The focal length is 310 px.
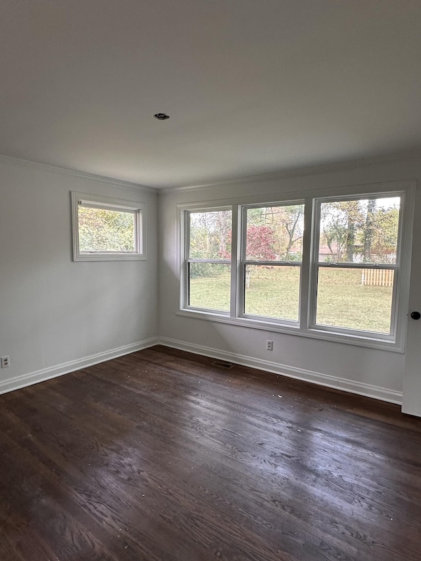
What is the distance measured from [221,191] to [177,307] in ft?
6.07

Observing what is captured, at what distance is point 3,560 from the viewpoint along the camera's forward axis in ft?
4.93

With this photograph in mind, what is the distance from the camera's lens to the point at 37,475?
207 cm

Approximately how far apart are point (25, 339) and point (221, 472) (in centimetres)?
257

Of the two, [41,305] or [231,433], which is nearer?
[231,433]

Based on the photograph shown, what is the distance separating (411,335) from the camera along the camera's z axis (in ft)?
9.41

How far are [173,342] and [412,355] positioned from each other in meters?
3.18

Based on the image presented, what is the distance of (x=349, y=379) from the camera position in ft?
11.1

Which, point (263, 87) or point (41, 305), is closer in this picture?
point (263, 87)

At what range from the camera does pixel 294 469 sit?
2164 mm

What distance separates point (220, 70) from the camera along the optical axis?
1.57 meters

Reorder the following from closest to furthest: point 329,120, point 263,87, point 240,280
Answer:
point 263,87 < point 329,120 < point 240,280

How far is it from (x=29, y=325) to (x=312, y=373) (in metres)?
3.24

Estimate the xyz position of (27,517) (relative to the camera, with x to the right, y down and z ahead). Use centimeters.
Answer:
(-102, 133, 175)

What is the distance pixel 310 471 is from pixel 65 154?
343 cm

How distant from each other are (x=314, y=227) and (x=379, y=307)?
1.10 m

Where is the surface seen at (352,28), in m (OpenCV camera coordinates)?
(0.58, -1.02, 1.27)

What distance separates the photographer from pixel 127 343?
15.1ft

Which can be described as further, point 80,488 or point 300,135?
point 300,135

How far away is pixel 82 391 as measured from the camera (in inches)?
130

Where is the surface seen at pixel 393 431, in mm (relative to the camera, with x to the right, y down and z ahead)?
(1541, 1267, 2627)

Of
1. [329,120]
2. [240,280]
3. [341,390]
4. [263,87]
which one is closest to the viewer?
[263,87]

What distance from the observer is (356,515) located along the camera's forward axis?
1.78 meters
